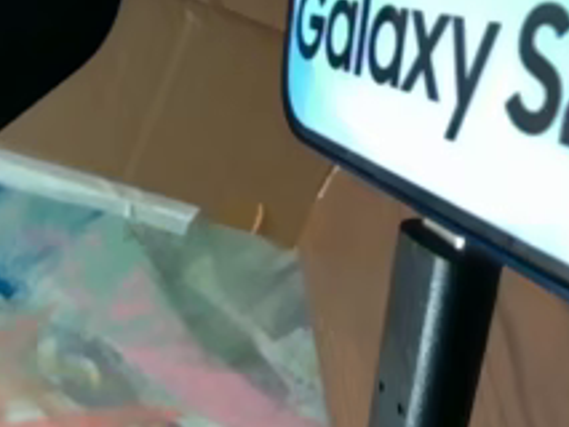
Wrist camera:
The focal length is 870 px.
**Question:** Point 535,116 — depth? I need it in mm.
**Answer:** 63

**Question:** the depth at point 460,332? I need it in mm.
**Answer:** 79

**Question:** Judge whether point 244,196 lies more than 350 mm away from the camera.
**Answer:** Yep.

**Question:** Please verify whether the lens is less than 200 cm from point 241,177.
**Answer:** Yep.

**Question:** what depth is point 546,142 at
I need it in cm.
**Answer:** 6

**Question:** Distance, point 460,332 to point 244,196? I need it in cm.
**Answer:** 79

